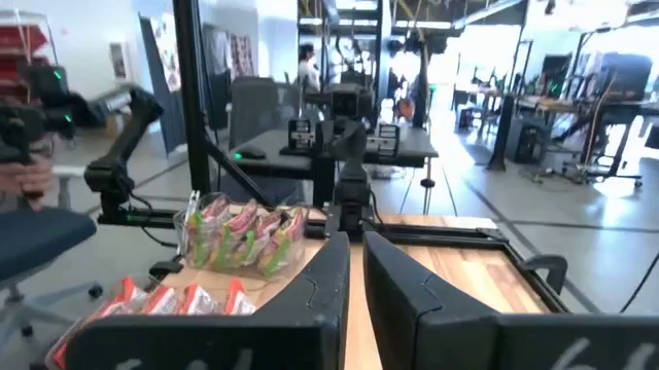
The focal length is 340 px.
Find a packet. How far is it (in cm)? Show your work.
Position in the image: (278, 255)
Edges: (265, 274), (305, 212)
Apparent span = √((305 − 265)² + (274 − 212)²) = 74 px
True span ≈ 15.4 cm
Depth = focal length × true span ÷ apparent span = 340 × 15.4 ÷ 74 = 70.8 cm
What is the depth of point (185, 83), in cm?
71.3
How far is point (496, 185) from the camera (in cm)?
378.4
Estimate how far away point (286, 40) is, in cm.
497.7
